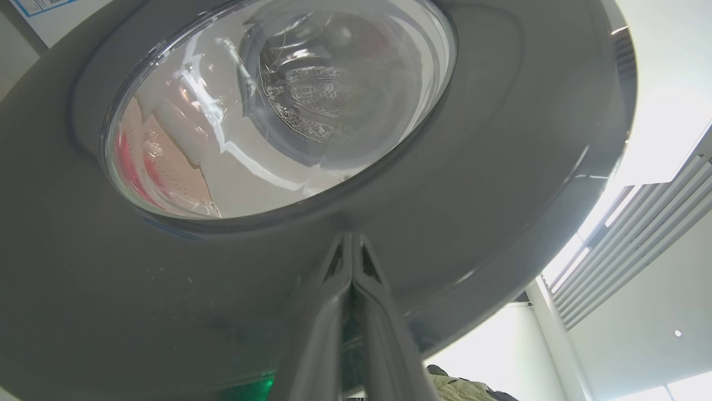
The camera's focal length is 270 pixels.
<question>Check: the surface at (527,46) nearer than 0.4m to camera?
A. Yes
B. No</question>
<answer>A</answer>
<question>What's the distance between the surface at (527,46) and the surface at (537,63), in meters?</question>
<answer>0.014m</answer>
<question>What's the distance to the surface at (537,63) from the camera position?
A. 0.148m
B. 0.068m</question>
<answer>A</answer>
